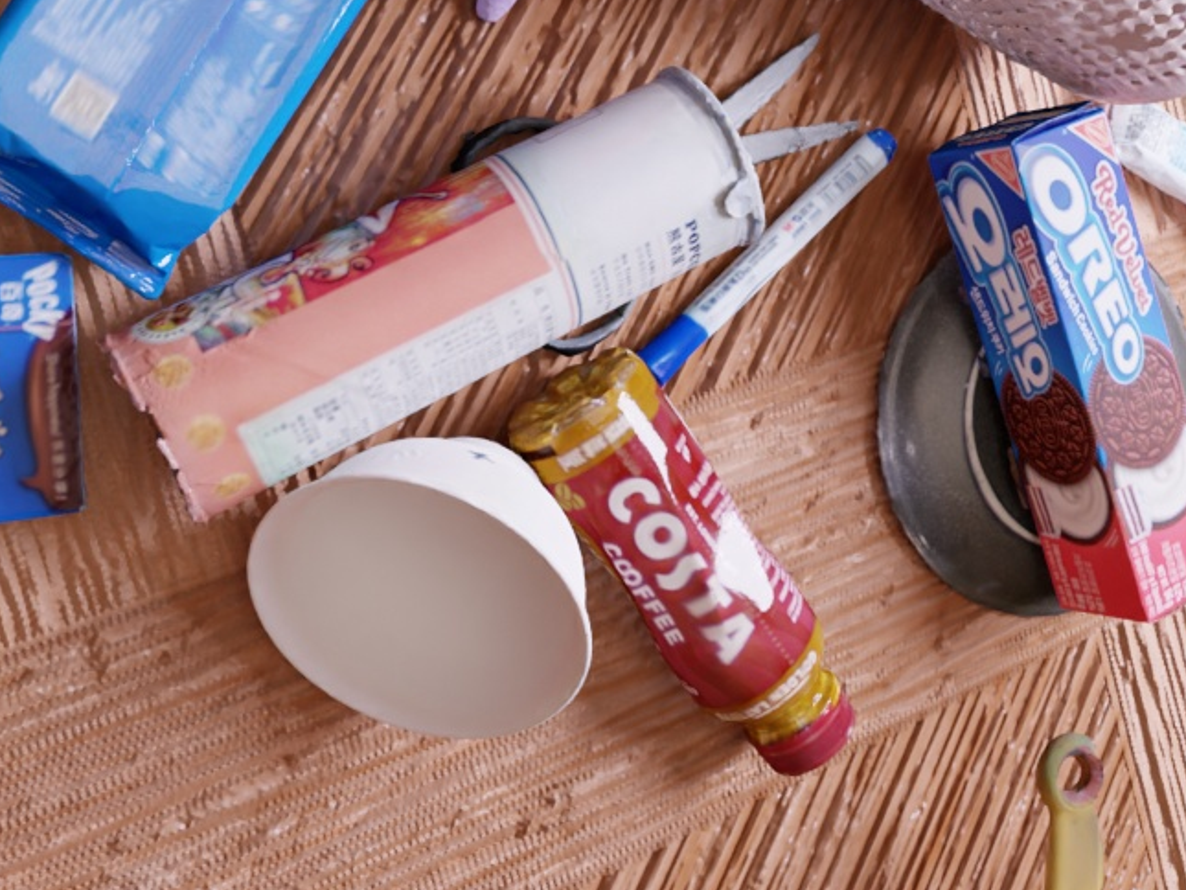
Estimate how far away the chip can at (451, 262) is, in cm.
57.4
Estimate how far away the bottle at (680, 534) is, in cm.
63.4
